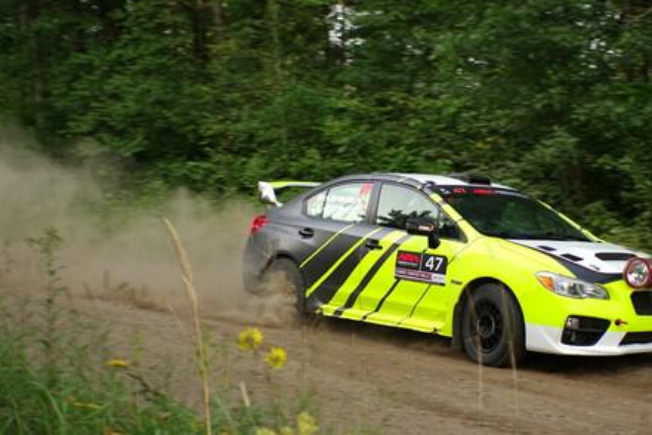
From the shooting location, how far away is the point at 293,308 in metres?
11.0

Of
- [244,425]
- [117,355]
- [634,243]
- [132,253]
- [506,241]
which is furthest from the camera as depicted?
[132,253]

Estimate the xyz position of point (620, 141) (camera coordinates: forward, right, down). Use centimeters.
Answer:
(1490, 434, -113)

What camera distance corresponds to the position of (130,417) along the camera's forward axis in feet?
15.5

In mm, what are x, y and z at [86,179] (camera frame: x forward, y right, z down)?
(22638, -5103, -801)

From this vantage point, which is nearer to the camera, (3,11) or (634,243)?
(634,243)

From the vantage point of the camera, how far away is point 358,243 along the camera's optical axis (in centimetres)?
1030

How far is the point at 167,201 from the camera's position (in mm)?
19876

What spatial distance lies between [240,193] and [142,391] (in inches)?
595

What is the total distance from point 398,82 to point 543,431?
44.3 ft

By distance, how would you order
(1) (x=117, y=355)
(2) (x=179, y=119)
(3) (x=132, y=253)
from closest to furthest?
(1) (x=117, y=355)
(3) (x=132, y=253)
(2) (x=179, y=119)

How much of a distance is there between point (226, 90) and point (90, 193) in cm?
351

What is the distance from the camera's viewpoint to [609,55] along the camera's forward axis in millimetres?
15225

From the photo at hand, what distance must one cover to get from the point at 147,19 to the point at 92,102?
7.75ft

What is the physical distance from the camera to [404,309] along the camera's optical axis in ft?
31.9

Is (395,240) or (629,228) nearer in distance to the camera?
(395,240)

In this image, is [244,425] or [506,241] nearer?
[244,425]

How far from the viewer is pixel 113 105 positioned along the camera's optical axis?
22336 mm

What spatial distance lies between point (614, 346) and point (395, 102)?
1086cm

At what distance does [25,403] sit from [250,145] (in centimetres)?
1584

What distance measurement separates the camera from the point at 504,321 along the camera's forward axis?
28.4 feet

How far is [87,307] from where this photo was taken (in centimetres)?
1106

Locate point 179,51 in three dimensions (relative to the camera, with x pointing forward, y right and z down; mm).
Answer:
(23896, -3301, -3777)
